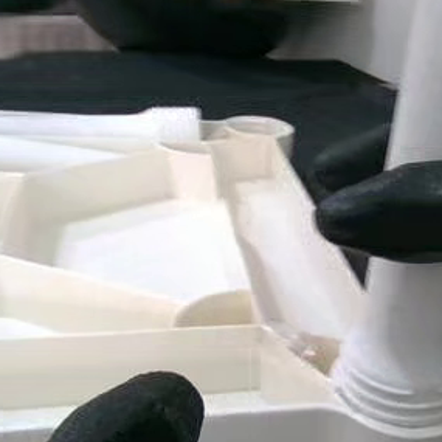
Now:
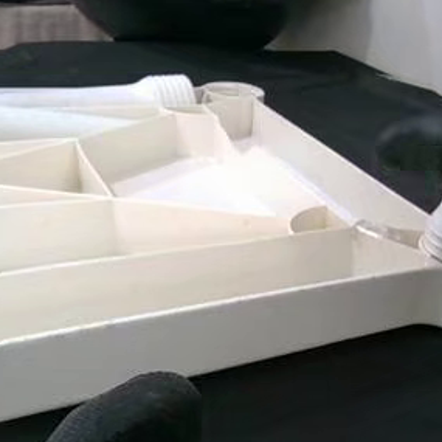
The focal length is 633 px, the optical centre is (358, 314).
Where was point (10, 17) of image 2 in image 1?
[15, 27]
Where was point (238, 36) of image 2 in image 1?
[240, 45]
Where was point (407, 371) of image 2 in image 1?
hidden
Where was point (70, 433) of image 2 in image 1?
on the gripper
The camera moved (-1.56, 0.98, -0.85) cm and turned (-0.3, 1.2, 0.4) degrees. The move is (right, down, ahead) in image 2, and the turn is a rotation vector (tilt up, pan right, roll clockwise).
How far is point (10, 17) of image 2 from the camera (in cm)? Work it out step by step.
In image 1: (15, 27)
Lens distortion: too large to triangulate
Depth ≈ 86.5 cm
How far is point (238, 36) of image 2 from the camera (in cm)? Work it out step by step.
In image 1: (240, 45)
Lens distortion: small
Without the rotation = (240, 45) rotated by (0.3, -1.2, -0.4) degrees = (224, 41)
Shift in x = 224 − 238 = -14 px
Pixels from centre = 224 − 358 = -134 px
Depth = (focal length × move right − pixels from centre × move ahead) / shift = (633 × (-1.56) − (-134) × (-0.85)) / (-14) = (-987.48 − 113.9) / (-14) = -1101.38 / (-14) = 78.7 cm
